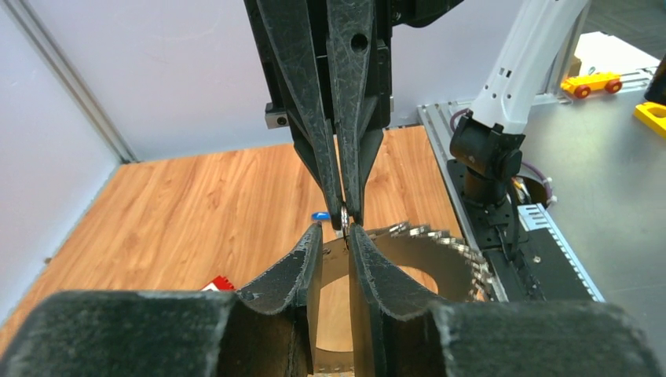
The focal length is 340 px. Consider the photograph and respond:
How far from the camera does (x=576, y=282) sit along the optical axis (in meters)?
0.423

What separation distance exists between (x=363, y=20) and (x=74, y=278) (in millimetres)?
651

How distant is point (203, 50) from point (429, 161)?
0.505m

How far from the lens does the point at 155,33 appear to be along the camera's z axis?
0.661 metres

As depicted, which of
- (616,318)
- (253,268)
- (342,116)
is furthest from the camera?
(253,268)

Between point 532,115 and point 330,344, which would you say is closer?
point 330,344

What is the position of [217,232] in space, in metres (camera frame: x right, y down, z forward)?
(-0.211, 0.072, 0.587)

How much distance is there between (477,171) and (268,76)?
36.6 cm

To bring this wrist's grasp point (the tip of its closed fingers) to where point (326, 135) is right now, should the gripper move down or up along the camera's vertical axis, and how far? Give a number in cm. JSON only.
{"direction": "up", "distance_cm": 4.2}

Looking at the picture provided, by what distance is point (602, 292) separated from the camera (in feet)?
1.351

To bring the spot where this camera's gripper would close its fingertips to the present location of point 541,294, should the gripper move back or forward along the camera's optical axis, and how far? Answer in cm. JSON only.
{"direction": "forward", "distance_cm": 26.9}

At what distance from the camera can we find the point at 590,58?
224.6cm

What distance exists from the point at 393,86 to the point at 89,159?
0.690m

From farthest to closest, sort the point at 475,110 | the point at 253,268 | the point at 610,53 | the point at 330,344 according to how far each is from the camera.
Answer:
the point at 610,53
the point at 253,268
the point at 475,110
the point at 330,344

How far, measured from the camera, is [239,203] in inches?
24.88

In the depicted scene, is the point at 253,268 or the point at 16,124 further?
the point at 16,124

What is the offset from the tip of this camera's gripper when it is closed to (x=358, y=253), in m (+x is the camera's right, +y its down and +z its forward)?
(0.008, 0.002, -0.040)

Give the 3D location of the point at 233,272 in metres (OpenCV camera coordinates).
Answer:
(-0.162, 0.124, 0.519)

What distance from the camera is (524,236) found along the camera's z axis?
1.575 feet

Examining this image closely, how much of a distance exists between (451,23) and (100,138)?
0.813 m

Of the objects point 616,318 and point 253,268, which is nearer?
point 616,318

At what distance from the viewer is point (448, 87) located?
0.761m

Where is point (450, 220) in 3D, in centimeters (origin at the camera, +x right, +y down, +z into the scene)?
(17.4, 4.5, 53.1)

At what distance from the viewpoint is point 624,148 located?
1.930 feet

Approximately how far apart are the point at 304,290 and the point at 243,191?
605 mm

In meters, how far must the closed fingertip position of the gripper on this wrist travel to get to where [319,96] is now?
0.060

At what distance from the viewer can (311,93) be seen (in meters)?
0.150
